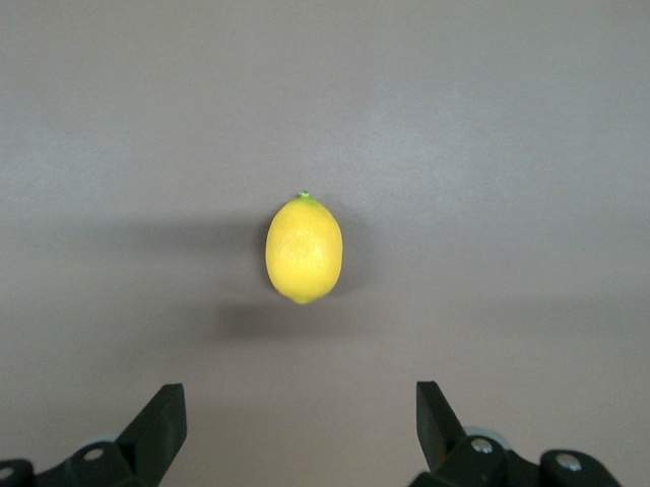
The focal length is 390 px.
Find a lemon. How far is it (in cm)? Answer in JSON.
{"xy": [303, 238], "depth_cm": 30.4}
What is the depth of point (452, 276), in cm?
37.1
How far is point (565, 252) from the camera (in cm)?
36.7
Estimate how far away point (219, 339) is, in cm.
38.0
